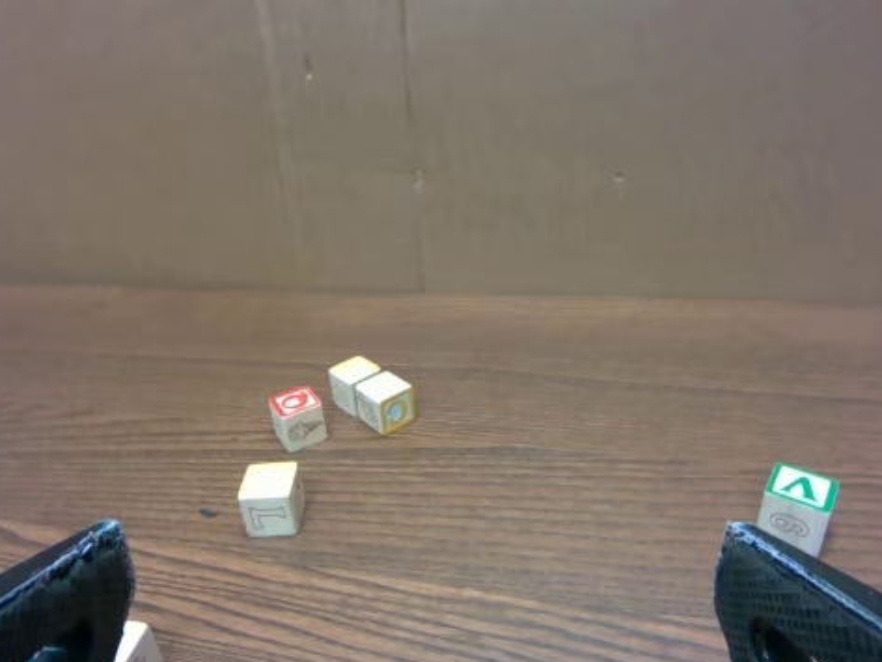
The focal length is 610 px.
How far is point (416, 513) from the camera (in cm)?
36.1
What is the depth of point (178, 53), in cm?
61.1
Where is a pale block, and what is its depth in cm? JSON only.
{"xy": [299, 413], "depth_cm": 41.5}
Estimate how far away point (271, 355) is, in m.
0.556
